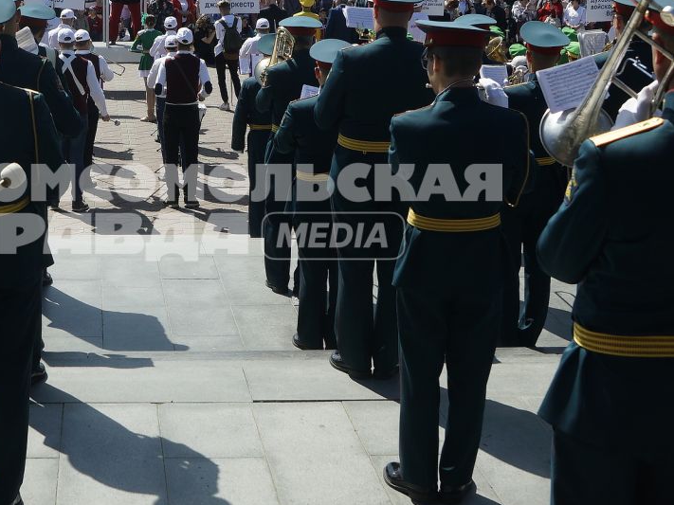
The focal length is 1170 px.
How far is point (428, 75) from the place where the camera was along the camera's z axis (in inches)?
244

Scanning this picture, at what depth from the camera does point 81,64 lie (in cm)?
1243

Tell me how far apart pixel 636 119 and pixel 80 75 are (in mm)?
9649

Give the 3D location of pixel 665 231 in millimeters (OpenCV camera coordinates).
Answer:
(871, -60, 3354)

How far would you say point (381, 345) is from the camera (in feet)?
23.4

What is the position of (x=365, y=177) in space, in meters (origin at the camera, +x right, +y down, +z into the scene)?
(0.16, -0.45, 7.13)

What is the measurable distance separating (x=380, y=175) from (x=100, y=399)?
6.94 ft

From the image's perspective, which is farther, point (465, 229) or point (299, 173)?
point (299, 173)

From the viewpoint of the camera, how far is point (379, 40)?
6.90 meters

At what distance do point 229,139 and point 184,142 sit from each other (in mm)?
4572

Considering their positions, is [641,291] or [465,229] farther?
[465,229]

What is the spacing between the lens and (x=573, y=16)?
22371 mm

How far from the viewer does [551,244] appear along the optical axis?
347cm

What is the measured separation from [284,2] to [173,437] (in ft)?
53.1

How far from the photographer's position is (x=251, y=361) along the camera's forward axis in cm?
755

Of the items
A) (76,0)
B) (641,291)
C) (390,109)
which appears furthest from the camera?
(76,0)

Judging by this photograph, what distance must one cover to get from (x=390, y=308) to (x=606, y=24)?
14.9m

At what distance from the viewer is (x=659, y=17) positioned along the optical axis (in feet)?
11.4

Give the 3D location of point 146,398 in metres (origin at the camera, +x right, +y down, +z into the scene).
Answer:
(-1.10, 0.84, 6.68)

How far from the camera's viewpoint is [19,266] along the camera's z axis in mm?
4953

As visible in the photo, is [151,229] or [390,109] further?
[151,229]

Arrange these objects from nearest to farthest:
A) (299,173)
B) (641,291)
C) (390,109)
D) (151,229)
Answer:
(641,291)
(390,109)
(299,173)
(151,229)

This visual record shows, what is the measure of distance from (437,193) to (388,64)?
1.60m
